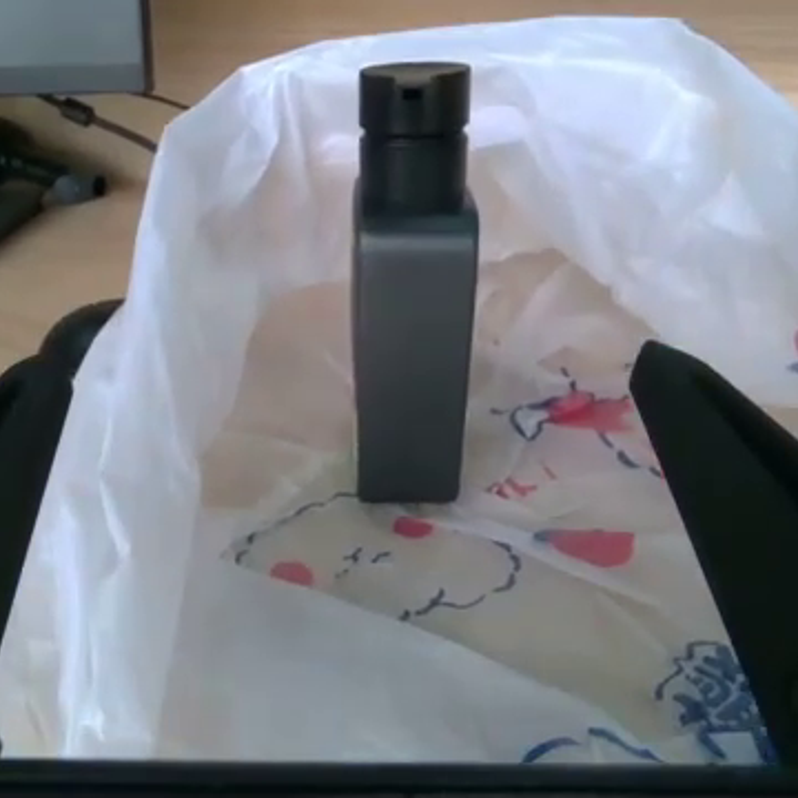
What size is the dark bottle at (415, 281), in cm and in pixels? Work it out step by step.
True size ≈ 15.2 cm
Edges: (415, 63), (415, 502)
Apparent size = 502 − 63 = 439 px
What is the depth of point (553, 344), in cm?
35.0
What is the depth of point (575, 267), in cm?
33.6
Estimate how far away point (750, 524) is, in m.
0.09
